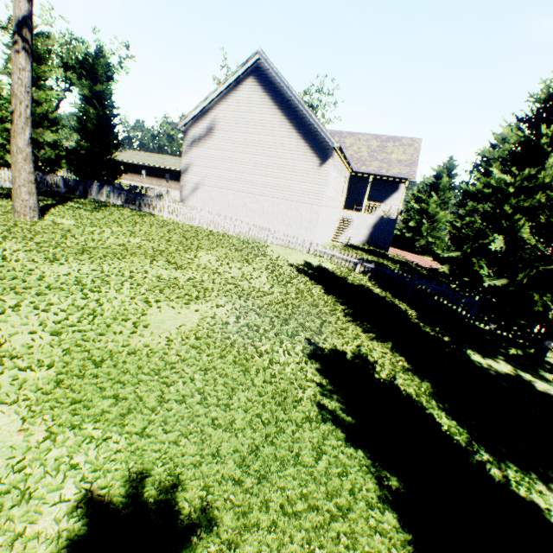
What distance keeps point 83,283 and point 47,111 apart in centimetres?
3049

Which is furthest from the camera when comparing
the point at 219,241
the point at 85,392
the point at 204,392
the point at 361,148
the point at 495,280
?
the point at 361,148

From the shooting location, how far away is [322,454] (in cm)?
388

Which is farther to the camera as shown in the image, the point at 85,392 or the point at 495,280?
the point at 495,280

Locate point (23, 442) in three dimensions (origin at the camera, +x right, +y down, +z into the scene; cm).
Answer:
(-273, 180, 298)

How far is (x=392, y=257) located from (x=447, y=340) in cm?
1175

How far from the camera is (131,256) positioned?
29.7 feet

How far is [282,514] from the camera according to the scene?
3039 millimetres

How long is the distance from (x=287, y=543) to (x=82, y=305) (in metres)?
5.42

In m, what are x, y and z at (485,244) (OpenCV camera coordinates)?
(10.44, -1.62, 13.84)

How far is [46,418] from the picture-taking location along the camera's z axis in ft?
10.6

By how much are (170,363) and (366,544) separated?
351 centimetres

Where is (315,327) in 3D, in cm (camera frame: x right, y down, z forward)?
(107, 140, 751)

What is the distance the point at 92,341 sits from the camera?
15.5 feet

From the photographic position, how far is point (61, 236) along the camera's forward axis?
9773 millimetres

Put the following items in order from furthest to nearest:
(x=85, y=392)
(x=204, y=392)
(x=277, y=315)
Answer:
(x=277, y=315)
(x=204, y=392)
(x=85, y=392)

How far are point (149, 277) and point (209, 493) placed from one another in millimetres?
5979

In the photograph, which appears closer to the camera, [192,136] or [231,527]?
[231,527]

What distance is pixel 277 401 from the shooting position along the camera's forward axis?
4602mm

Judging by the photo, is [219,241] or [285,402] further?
[219,241]

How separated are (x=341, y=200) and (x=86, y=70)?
24.4 metres

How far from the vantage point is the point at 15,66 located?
987 centimetres

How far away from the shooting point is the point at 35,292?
227 inches
